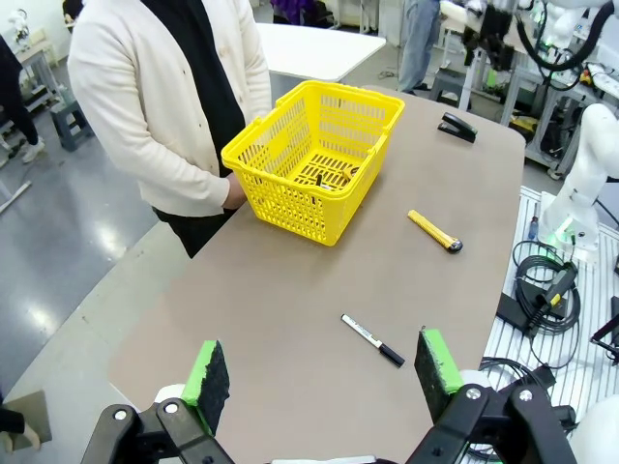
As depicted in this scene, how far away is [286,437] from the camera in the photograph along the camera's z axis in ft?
1.595

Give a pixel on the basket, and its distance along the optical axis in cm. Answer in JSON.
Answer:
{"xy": [291, 193], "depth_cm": 60.9}

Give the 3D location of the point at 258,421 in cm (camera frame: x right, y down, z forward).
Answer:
(-7.9, 29.7, 50.2)

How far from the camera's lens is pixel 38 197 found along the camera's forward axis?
2273 mm

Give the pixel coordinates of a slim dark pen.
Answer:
[318,180]

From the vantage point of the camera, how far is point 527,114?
2.362 m

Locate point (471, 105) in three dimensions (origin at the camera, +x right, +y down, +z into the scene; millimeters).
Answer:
(1557, -1239, 2927)

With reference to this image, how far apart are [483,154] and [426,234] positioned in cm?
38.0

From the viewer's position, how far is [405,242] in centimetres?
71.6

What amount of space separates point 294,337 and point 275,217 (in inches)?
9.99

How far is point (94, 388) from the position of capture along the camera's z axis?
4.441 ft

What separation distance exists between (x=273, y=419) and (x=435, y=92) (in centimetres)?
258.5

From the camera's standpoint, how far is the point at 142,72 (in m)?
0.540

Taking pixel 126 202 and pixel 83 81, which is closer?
pixel 83 81

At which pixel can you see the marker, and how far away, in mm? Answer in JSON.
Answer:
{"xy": [372, 340], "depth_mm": 579}

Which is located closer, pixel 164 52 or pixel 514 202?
pixel 164 52

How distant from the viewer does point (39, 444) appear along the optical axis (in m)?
1.108

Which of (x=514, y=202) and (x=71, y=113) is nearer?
(x=514, y=202)

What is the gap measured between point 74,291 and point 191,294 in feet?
5.179

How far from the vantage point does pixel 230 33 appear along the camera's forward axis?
655 millimetres
